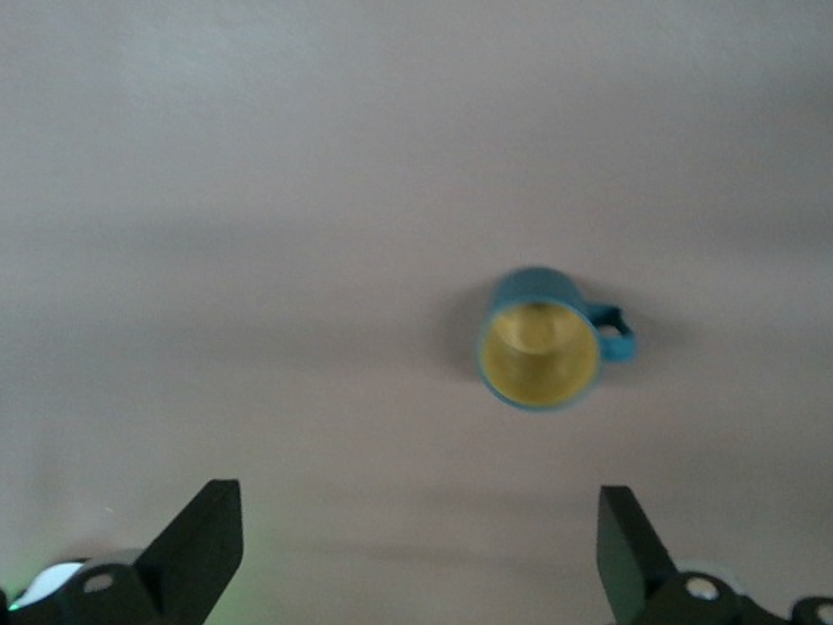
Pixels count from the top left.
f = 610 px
### Find the left/right offset of the small teal cylindrical cup relative to the tips of the gripper.
It comes to 79 millimeters to the right.

### What would it take, sideways and vertically, for the arm to point at the handle?
Jog 118 millimeters to the right and 1 millimeter up.

### Suppose you drive the end effector forward by 800 millimeters. Would you still come up short of the small teal cylindrical cup? Write 1 for yes and 0 for no.
0

